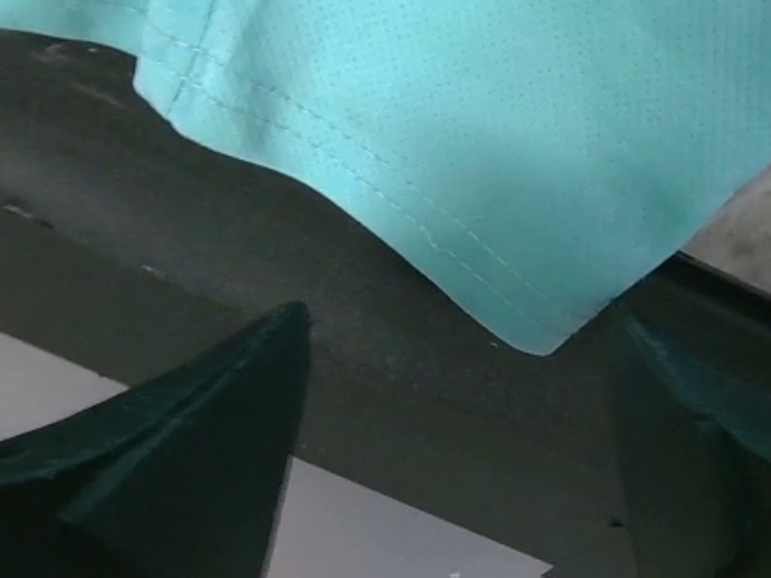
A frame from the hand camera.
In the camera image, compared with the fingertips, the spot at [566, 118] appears higher.
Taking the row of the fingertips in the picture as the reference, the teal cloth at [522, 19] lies above it.
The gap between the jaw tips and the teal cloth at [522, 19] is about 2.4 inches.
